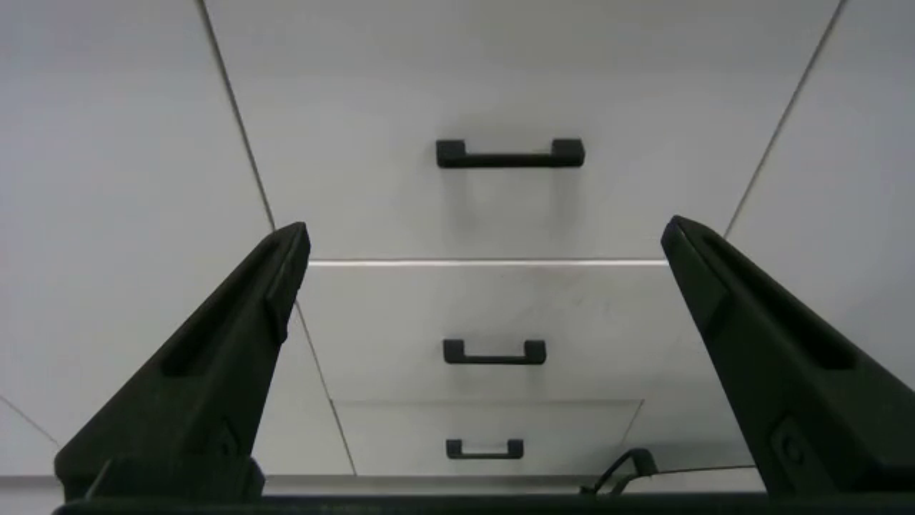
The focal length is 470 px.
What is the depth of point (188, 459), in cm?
6.7
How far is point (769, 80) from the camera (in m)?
0.270
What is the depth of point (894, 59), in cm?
26.2
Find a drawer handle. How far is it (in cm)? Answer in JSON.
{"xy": [566, 149], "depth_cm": 29.2}
